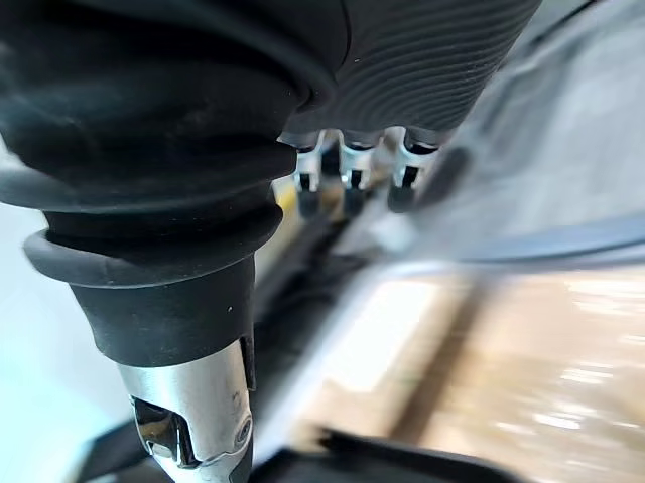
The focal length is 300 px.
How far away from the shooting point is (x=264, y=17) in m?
0.05

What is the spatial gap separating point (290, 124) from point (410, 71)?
0.04m

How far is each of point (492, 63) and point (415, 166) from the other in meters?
0.07

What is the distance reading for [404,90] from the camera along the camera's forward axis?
75 mm

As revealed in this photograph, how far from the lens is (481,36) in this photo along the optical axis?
5.8 cm

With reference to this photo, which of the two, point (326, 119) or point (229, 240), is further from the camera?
point (326, 119)

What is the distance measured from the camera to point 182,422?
74 millimetres

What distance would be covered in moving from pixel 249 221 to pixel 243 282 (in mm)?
16

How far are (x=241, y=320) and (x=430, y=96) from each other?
0.07 metres

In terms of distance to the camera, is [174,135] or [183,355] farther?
[183,355]

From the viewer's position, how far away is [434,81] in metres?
0.07

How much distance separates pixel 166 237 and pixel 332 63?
4.7cm

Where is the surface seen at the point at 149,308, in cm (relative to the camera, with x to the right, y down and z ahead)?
(-3.4, 1.1, 6.2)

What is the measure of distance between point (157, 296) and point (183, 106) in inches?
1.43

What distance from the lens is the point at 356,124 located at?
91mm

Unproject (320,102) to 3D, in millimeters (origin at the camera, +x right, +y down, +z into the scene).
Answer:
(1, -34, 69)

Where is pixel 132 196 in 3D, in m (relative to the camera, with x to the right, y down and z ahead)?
(-0.029, -0.009, 0.048)

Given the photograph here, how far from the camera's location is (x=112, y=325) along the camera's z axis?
0.211ft

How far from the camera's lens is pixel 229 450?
0.08 metres

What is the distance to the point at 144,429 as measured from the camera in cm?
7.5
